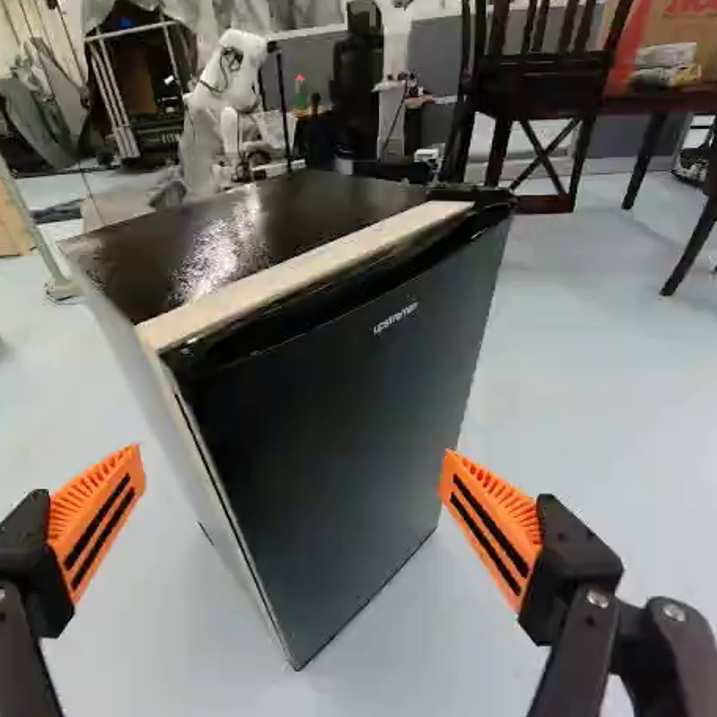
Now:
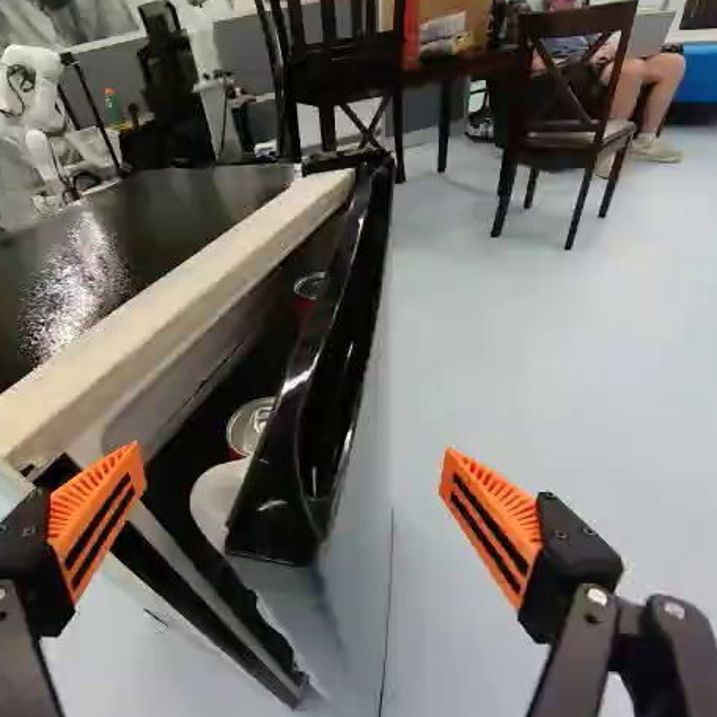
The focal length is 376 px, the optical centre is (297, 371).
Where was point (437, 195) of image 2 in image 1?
[613, 233]
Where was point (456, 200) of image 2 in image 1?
[634, 243]
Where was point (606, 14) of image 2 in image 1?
out of view
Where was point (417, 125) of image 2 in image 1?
[609, 153]
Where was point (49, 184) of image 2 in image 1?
[228, 156]
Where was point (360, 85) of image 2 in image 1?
[550, 104]
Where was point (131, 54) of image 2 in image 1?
[329, 45]
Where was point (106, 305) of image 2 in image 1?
[239, 273]
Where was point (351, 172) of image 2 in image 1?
[469, 205]
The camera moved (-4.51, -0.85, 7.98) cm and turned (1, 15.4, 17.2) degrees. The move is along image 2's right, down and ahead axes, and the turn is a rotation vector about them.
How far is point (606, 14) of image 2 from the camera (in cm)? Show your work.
In image 1: out of view, so can't triangulate
Depth by eye ≈ 123.4 cm
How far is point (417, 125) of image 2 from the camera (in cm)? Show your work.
In image 1: (609, 153)
Lens distortion: too large to triangulate
Depth by eye ≈ 358.1 cm
